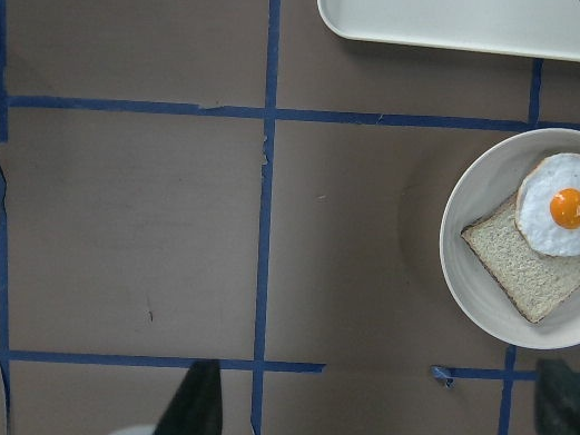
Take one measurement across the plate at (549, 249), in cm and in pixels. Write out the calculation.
Physical span ~ 20.1 cm
Opposite edges: (549, 129), (549, 348)
Span in pixels = 348 - 129 = 219 px
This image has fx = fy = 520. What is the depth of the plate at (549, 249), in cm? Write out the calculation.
Depth = focal length * physical span / span in pixels = 520 * 20.1 / 219 = 47.7 cm
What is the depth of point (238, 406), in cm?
50.0
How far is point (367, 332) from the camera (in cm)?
49.4
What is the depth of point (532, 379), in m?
0.50
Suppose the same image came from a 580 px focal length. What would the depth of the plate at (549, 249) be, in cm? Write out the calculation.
Depth = focal length * physical span / span in pixels = 580 * 20.1 / 219 = 53.2 cm
